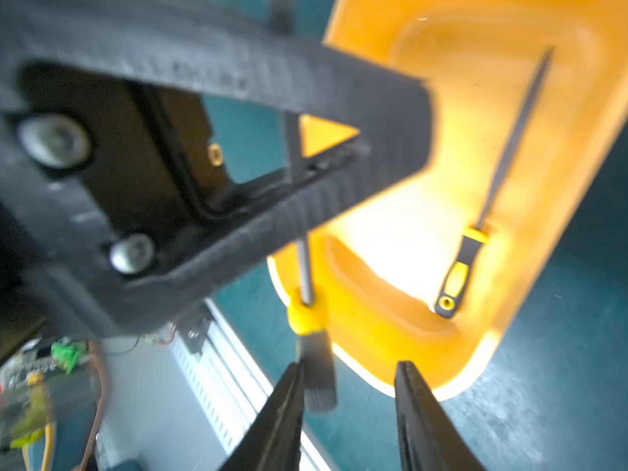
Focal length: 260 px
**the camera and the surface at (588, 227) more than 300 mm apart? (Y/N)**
N

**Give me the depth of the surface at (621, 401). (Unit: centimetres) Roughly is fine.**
13

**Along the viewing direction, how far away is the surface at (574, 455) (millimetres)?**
145

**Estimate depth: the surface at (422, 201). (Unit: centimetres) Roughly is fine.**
20

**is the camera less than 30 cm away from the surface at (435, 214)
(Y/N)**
Y

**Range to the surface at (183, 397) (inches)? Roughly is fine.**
16

